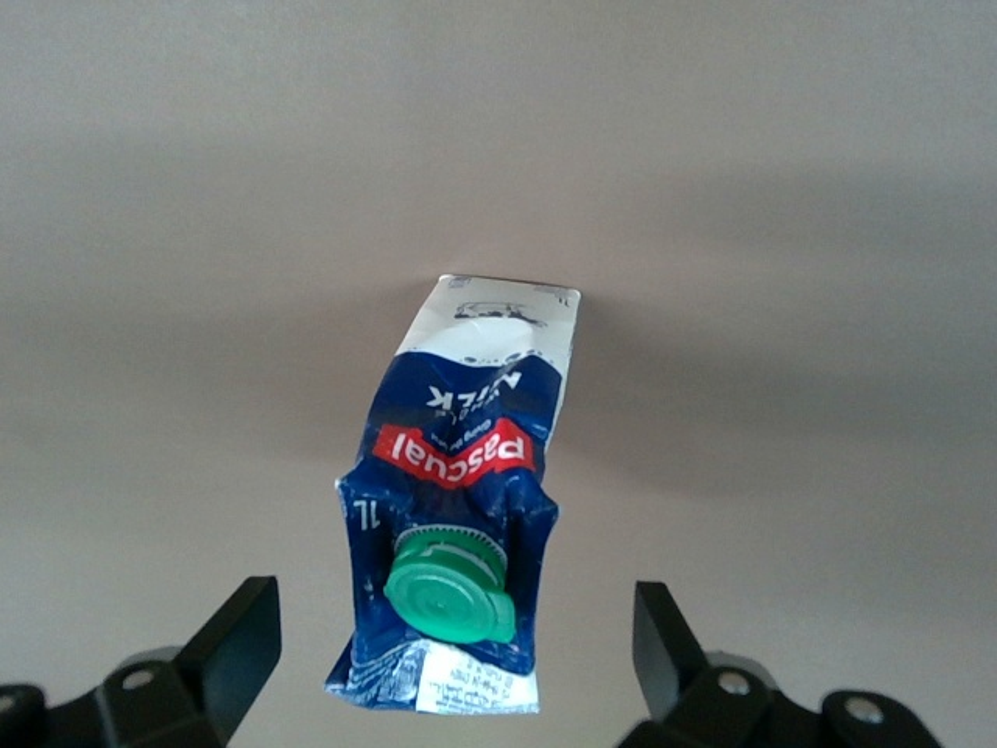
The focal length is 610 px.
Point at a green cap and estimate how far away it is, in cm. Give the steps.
Position in the image: (444, 588)
Edges: (387, 584), (503, 584)
Span in the image = 503 - 387 = 116 px
Actual span ≈ 3.0 cm
Distance from the camera = focal length * actual span / span in the image = 610 * 3.0 / 116 = 15.8 cm
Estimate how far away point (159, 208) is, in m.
0.319
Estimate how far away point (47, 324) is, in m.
0.359
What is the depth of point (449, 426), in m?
0.193
